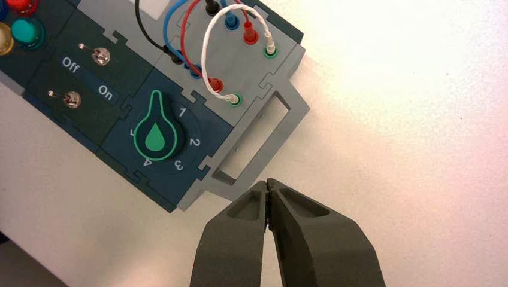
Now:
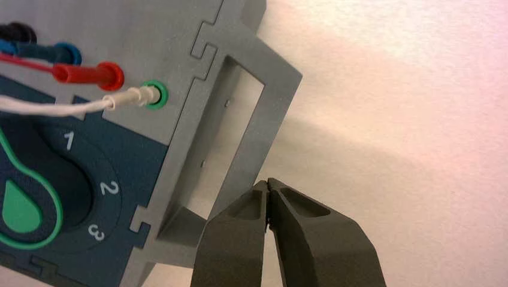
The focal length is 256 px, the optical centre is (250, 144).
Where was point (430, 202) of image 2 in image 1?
[337, 196]
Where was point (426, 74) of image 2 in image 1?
[349, 113]
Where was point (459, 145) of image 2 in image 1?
[361, 163]
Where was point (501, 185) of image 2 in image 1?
[382, 196]
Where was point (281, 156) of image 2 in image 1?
[250, 139]
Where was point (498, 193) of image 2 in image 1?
[379, 201]
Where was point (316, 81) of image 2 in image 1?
hidden
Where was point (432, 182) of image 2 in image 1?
[341, 183]
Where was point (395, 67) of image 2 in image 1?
[332, 104]
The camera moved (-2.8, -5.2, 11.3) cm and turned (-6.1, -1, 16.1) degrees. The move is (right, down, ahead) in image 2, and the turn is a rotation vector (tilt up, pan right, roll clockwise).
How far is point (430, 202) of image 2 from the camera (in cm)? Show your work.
Match in image 1: (337, 196)
Lens distortion: small
Corrected for the turn = (337, 196) rotated by (6.1, 1, -16.1) degrees = (348, 142)
Shift in x = 348 - 430 = -82 px
Pixels from centre = 348 - 250 = 98 px
Depth = (focal length · move right - pixels from centre · move ahead) / shift = (256 · (-2.8) - 98 · 11.3) / (-82) = (-716.8 - 1107.4) / (-82) = -1824.2 / (-82) = 22.2 cm
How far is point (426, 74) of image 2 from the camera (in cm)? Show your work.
Match in image 1: (349, 113)
Lens distortion: small
Corrected for the turn = (349, 113) rotated by (6.1, 1, -16.1) degrees = (340, 57)
Shift in x = 340 - 426 = -86 px
Pixels from centre = 340 - 250 = 90 px
Depth = (focal length · move right - pixels from centre · move ahead) / shift = (256 · (-2.8) - 90 · 11.3) / (-86) = (-716.8 - 1017) / (-86) = -1733.8 / (-86) = 20.2 cm
